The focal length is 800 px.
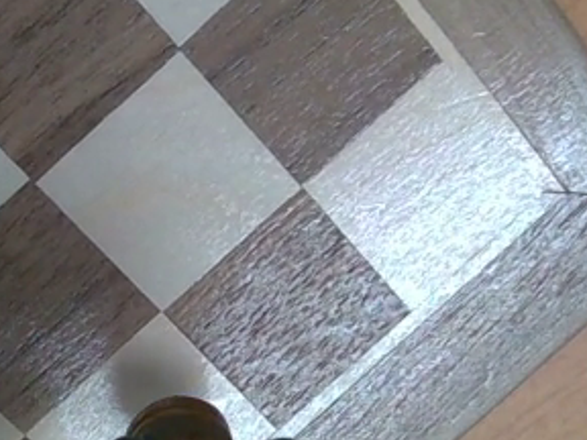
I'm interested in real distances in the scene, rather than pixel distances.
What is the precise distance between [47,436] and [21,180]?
4.3cm

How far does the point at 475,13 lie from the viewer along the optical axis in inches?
5.21

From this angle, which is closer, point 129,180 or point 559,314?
point 129,180

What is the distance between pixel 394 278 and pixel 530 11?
0.161ft

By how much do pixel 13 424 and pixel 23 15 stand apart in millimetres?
66

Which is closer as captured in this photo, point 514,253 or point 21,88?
point 21,88

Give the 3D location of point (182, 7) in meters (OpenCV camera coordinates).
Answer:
(-0.017, -0.033, 0.120)

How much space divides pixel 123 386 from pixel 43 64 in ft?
0.176

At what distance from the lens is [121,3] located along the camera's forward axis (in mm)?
118

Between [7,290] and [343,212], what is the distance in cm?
5.6

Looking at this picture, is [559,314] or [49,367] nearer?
[49,367]

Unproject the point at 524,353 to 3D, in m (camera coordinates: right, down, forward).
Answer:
(0.040, 0.024, 0.148)

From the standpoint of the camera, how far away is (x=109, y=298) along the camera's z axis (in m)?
0.127

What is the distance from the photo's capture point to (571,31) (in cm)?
13.8

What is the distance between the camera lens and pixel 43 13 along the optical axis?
11.5 centimetres

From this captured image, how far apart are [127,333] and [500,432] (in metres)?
0.091

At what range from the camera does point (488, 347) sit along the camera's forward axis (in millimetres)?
146

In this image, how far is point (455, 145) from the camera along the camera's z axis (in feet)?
0.447

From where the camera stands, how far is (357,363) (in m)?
0.140

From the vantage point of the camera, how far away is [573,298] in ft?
0.485

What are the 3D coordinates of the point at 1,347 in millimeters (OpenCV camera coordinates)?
(-47, 20, 124)
